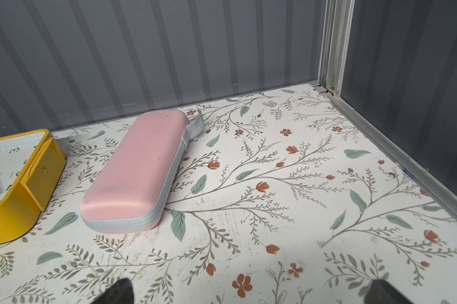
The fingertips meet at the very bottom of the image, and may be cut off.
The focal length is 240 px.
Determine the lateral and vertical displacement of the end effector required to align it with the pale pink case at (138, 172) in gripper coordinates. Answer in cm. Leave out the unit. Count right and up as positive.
(-12.2, -3.8)
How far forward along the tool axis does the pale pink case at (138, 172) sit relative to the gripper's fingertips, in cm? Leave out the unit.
15.3
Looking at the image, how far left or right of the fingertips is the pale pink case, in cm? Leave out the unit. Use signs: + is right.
-12.2
